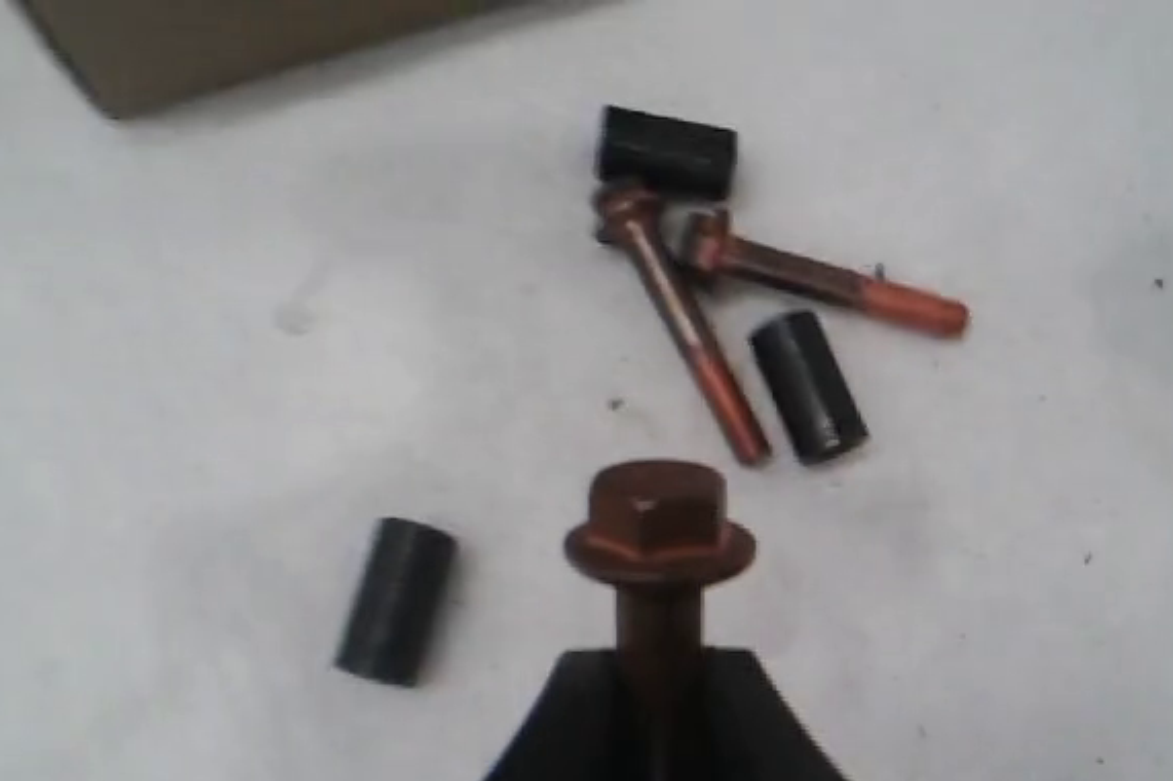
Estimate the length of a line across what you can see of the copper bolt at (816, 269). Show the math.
True span ~ 7.9 cm
Edge pixels: (685, 235), (965, 308)
Span in pixels = sqrt((965 - 685)**2 + (308 - 235)**2) = 289 px
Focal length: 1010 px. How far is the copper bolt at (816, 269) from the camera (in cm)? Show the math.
Distance from the camera = focal length * true span / span in pixels = 1010 * 7.9 / 289 = 27.6 cm
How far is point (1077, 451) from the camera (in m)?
0.279
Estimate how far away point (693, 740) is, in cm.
10.3
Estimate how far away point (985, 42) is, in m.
0.313
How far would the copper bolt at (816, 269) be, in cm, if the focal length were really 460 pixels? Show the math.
Distance from the camera = focal length * true span / span in pixels = 460 * 7.9 / 289 = 12.6 cm
